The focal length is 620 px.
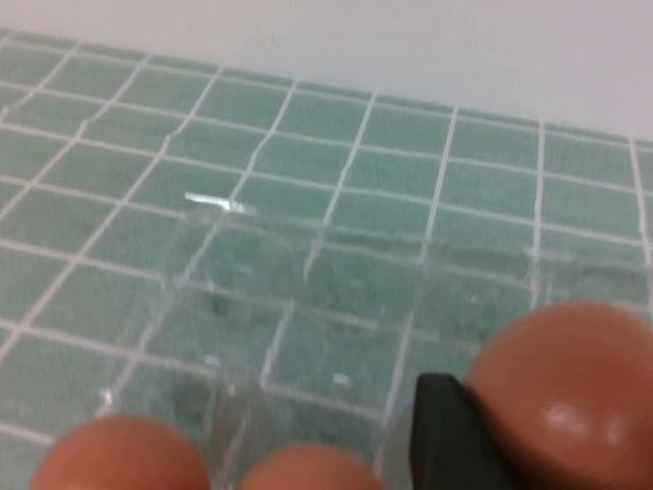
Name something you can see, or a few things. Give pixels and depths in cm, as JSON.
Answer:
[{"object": "egg", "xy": [566, 392], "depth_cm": 10.3}]

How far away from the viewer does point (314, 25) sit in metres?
0.345

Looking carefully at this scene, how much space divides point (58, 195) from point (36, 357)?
3.69 inches

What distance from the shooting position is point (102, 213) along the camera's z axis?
28.1 cm

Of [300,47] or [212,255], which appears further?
[300,47]

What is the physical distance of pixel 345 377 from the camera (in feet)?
0.731

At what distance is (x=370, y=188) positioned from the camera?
0.300m

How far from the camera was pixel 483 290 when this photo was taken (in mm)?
255

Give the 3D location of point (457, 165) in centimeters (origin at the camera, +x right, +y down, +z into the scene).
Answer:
(6.7, -4.7, 31.4)

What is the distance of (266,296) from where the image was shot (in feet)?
0.817

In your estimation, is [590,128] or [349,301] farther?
[590,128]

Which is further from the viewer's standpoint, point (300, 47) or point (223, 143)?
point (300, 47)

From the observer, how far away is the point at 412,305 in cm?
24.8

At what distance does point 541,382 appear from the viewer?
10.6 cm

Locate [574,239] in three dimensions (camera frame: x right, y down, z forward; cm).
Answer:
(11.2, -0.9, 27.8)

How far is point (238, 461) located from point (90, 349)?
7.2cm

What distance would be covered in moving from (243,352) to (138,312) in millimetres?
46

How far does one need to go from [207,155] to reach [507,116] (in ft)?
0.548
